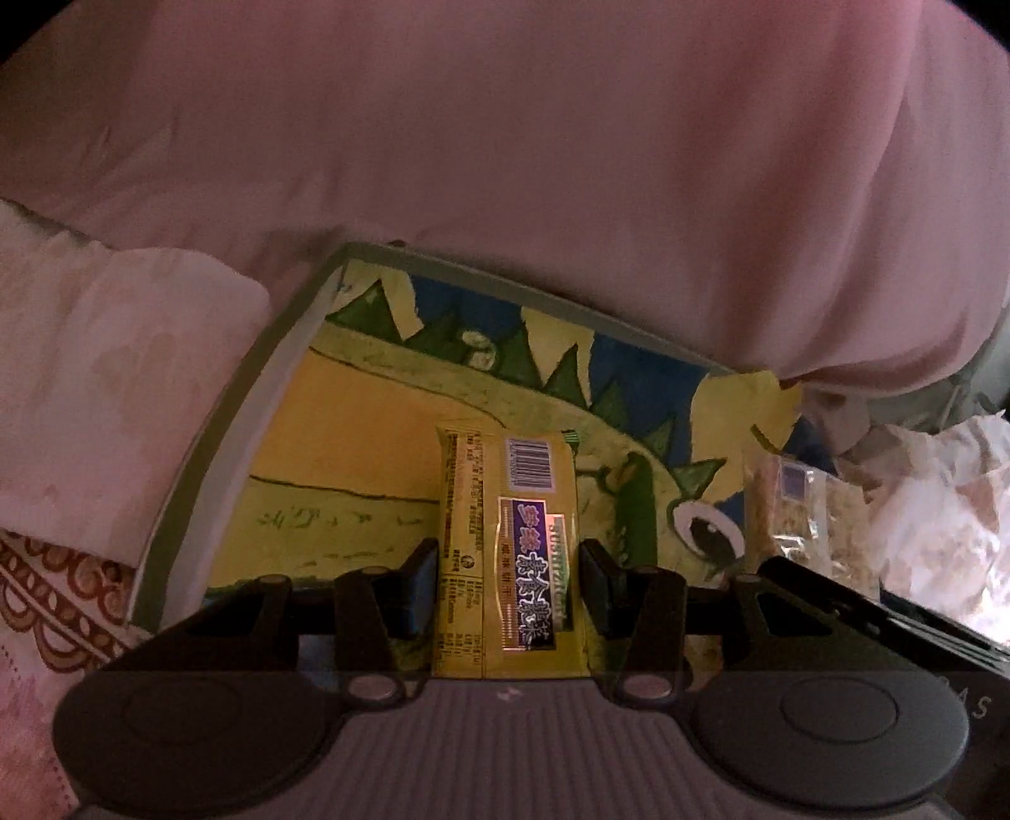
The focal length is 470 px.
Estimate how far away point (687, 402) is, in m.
0.322
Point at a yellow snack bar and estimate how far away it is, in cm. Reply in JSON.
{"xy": [510, 607], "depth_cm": 13.0}
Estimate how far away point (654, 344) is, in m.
0.317
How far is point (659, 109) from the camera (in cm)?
27.3
